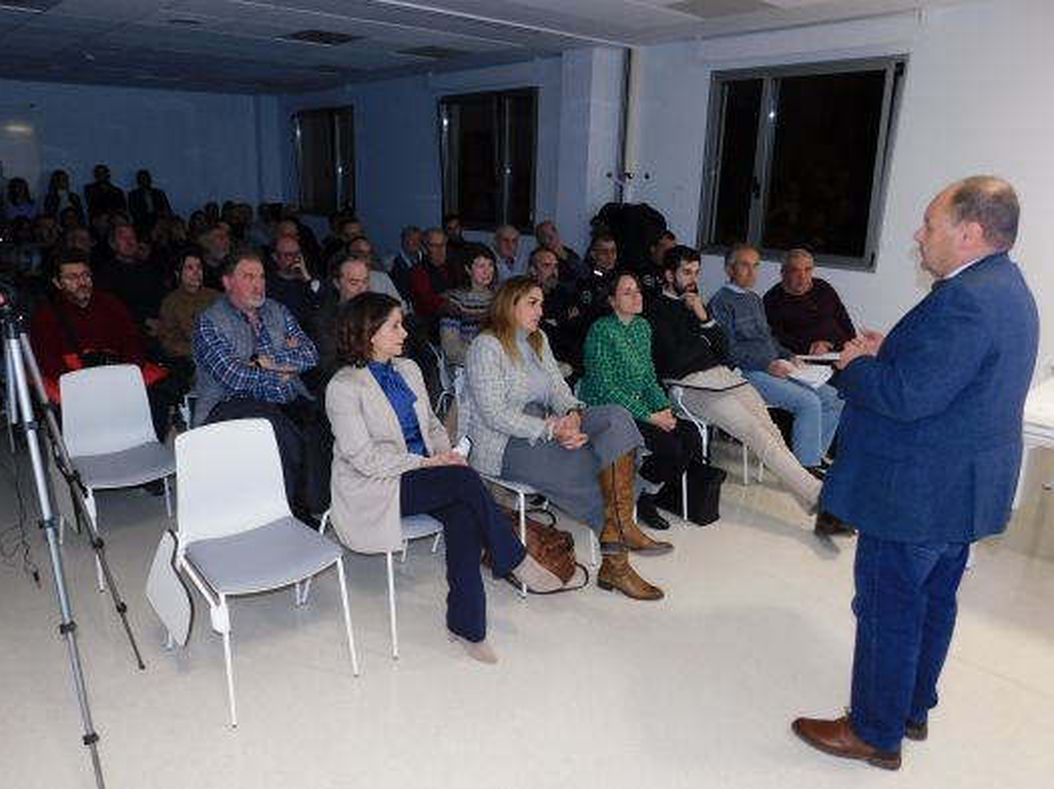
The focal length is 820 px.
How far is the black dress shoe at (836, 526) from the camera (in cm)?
386.5
